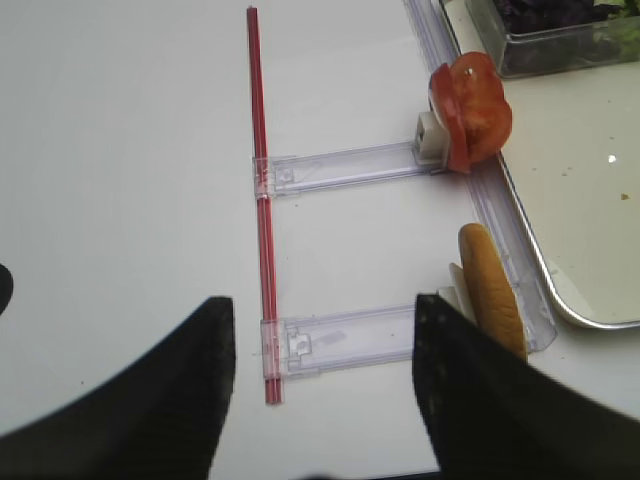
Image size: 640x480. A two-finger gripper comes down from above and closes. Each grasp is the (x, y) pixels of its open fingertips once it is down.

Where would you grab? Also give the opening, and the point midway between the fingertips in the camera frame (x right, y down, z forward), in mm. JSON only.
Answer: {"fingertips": [[414, 97], [521, 142]], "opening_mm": 89, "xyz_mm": [111, -75, 379]}

